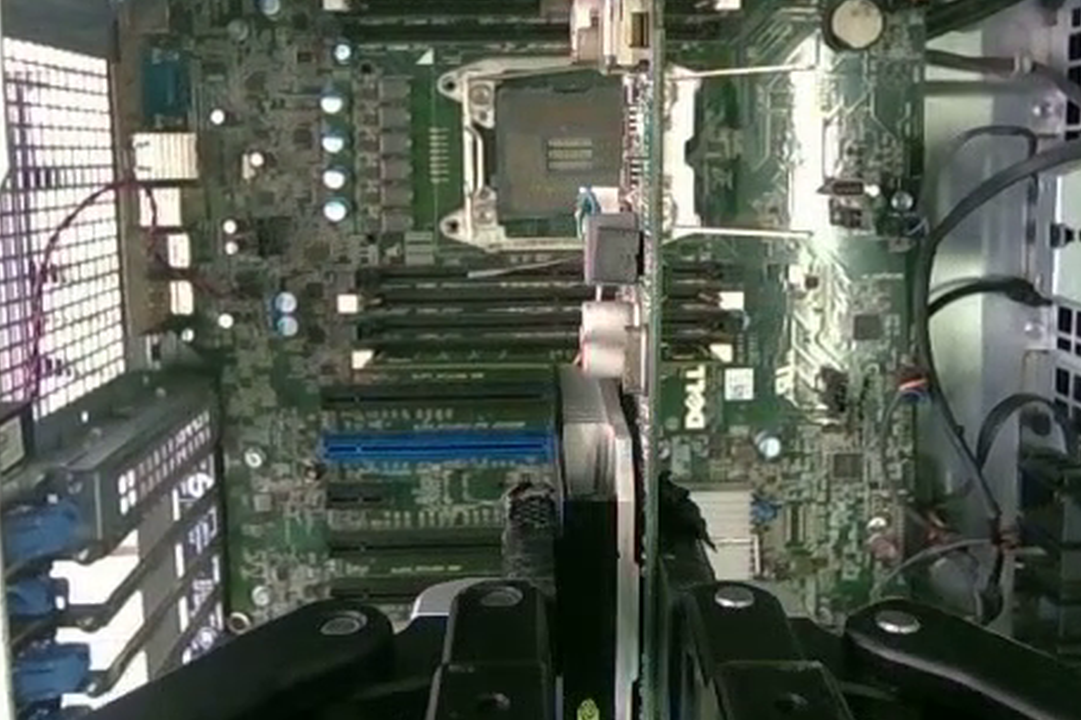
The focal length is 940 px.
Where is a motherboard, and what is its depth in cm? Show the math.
Position in the image: (402, 139)
Endpoints: (146, 266), (907, 263)
Size in the image = sqrt((907 - 146)^2 + (266 - 263)^2) = 761 px
Real size: about 29.9 cm
Distance = focal length * real size / size in the image = 940 * 29.9 / 761 = 36.9 cm
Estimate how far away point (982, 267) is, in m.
0.396
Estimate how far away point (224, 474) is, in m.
0.379
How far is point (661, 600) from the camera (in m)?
0.123
